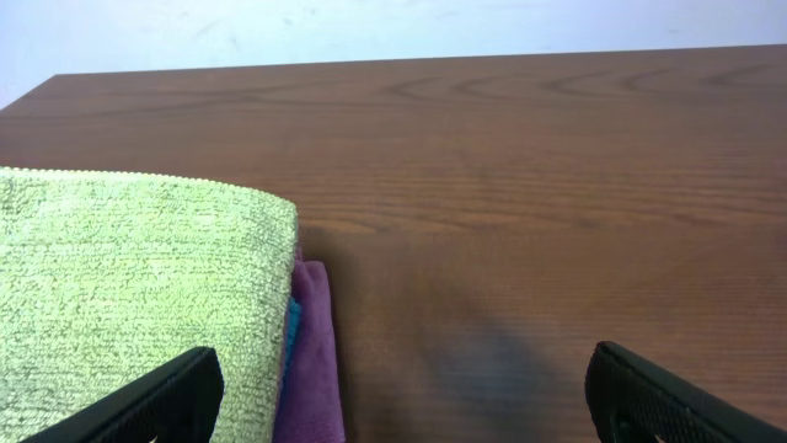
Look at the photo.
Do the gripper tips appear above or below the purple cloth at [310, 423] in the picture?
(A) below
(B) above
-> (B)
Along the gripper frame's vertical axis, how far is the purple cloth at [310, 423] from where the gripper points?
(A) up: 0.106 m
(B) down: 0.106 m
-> (B)
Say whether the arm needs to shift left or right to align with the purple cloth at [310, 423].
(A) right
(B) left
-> (B)
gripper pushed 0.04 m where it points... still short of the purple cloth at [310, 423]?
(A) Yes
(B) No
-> (A)
